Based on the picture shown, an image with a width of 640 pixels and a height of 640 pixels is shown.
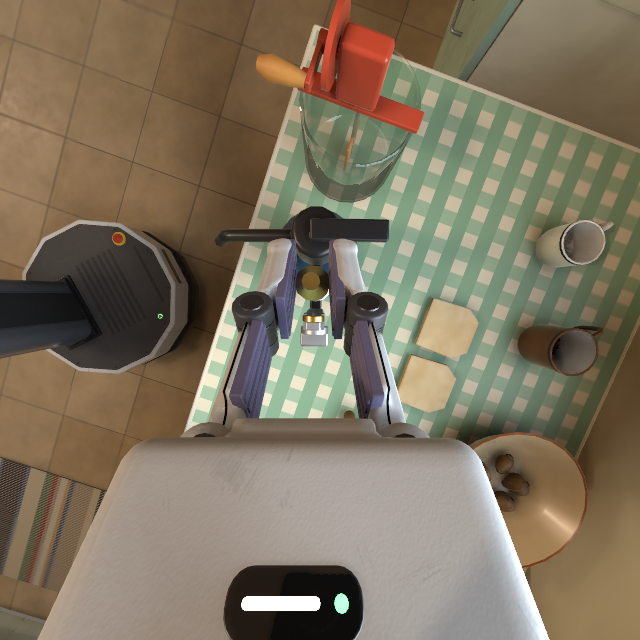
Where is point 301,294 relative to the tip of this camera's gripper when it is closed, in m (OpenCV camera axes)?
(-0.005, 0.008, 0.004)

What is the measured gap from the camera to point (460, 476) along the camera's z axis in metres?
0.05

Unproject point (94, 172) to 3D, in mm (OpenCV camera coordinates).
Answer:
(-977, -639, 1225)

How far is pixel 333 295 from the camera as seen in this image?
0.364 ft

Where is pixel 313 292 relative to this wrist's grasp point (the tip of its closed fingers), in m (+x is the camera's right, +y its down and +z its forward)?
(0.001, 0.007, -0.003)

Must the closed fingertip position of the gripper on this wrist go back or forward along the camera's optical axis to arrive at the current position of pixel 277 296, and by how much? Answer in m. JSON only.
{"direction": "back", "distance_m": 0.028}

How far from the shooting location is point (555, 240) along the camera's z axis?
463mm

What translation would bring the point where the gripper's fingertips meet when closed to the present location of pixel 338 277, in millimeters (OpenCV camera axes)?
(11, 3, -20)

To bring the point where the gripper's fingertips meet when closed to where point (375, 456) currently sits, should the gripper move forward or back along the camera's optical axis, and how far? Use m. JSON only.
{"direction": "back", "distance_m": 0.082}

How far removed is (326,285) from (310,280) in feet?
0.06

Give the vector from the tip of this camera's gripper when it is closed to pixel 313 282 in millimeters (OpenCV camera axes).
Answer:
(1, 4, -13)

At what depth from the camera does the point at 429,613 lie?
0.04 meters

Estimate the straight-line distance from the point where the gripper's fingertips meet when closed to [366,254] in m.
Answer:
0.40

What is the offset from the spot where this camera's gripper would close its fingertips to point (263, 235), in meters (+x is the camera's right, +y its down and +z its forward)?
(-0.047, -0.056, 0.121)

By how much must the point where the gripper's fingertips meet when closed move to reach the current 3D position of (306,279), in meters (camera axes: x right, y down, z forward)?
(-0.002, 0.003, -0.013)

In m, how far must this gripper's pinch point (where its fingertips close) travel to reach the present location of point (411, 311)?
0.42

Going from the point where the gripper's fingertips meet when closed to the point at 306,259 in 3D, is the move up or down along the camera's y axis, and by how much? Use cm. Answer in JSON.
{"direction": "up", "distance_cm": 3.7}

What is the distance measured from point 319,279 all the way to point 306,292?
0.01 metres

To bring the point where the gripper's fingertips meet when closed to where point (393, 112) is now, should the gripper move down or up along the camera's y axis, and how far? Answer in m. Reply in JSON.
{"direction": "up", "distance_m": 0.229}
